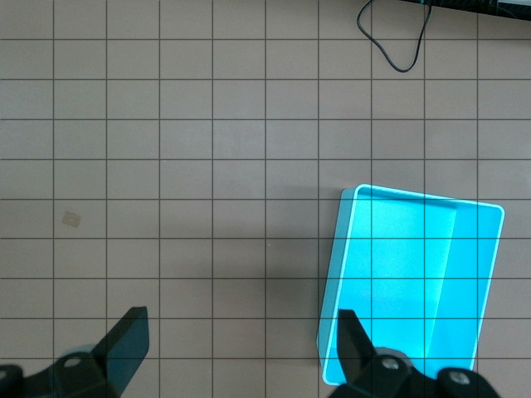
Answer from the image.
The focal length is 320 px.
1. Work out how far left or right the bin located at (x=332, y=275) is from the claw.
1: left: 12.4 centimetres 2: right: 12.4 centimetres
2
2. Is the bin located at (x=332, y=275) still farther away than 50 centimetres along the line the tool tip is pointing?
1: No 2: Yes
1
